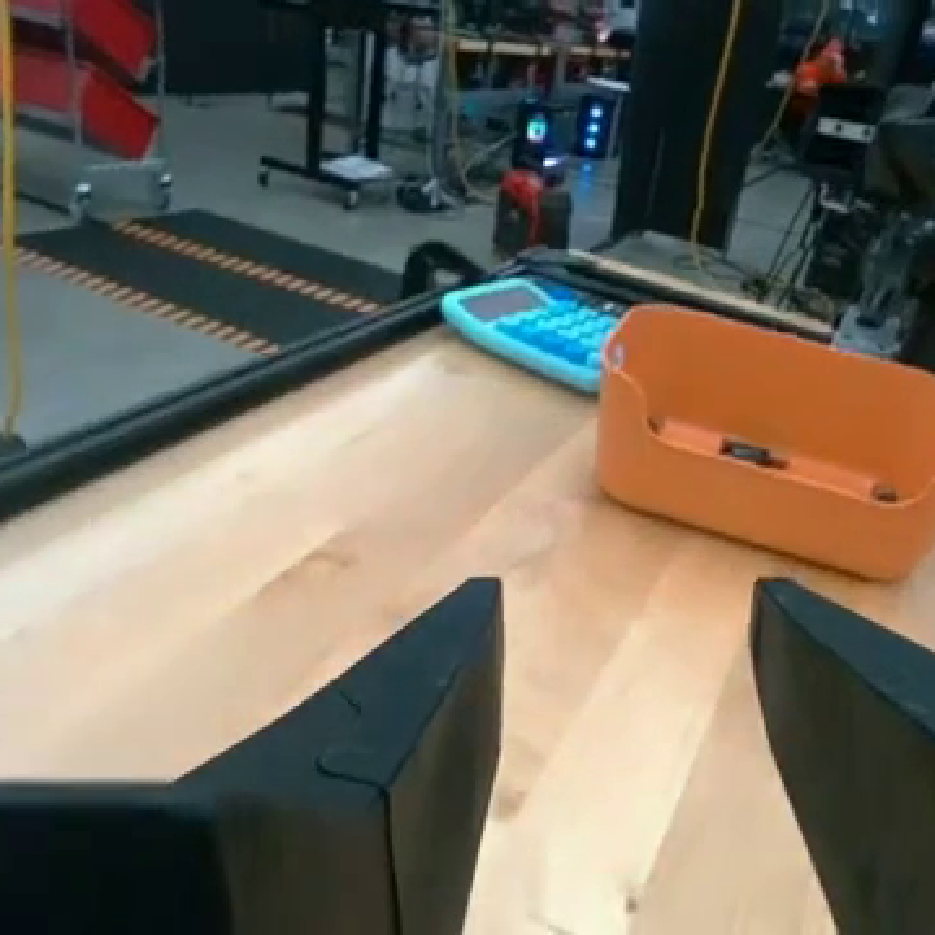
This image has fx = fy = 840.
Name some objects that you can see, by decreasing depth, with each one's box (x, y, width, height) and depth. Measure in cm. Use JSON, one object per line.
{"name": "black floor mat", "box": [18, 210, 379, 146], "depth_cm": 287.4}
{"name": "blue calculator", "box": [442, 278, 179, 117], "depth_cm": 61.0}

